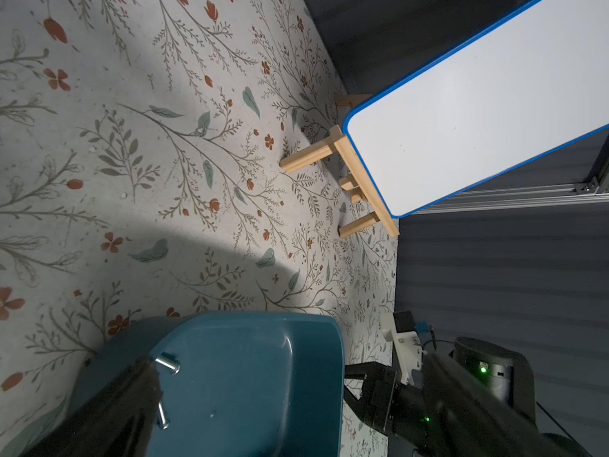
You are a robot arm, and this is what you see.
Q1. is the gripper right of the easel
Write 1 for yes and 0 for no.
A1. 0

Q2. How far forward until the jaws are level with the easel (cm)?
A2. about 24.2 cm

